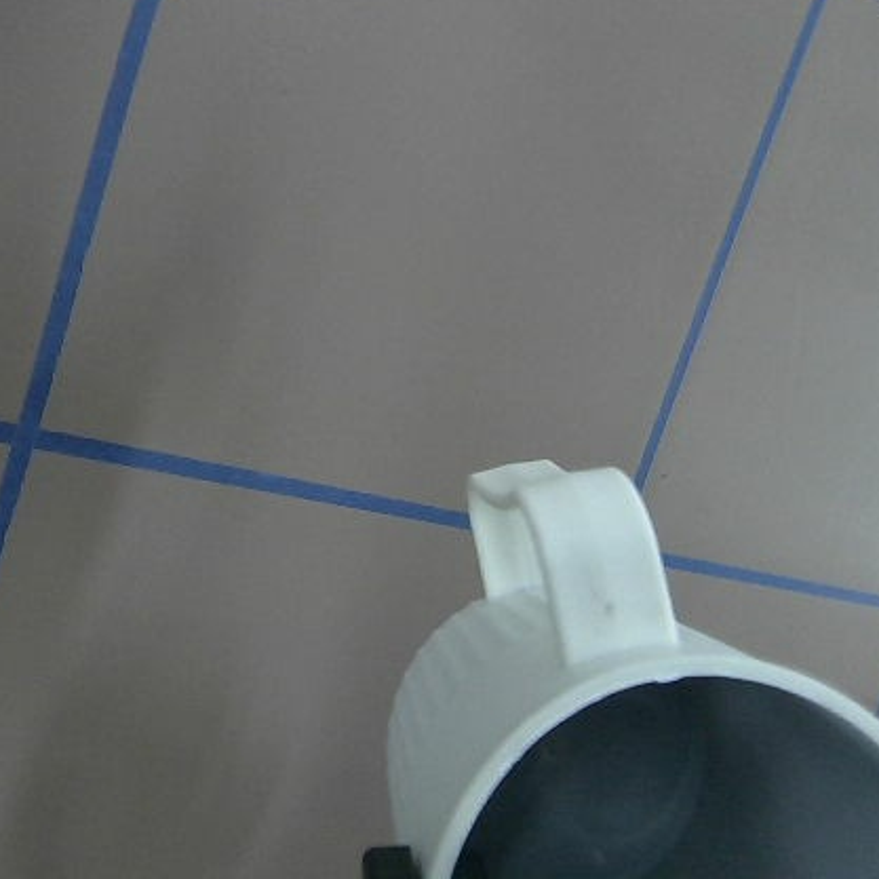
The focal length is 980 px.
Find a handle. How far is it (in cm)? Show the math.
Pixel: (568, 532)
Edges: (551, 463), (590, 657)
Span in pixels = √((590 - 551)² + (657 - 463)²) = 198 px
Actual span ≈ 3.9 cm
Depth = focal length × actual span / span in pixels = 980 × 3.9 / 198 = 19.3 cm
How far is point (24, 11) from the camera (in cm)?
40.1
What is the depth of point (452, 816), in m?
0.161
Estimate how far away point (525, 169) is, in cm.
54.3
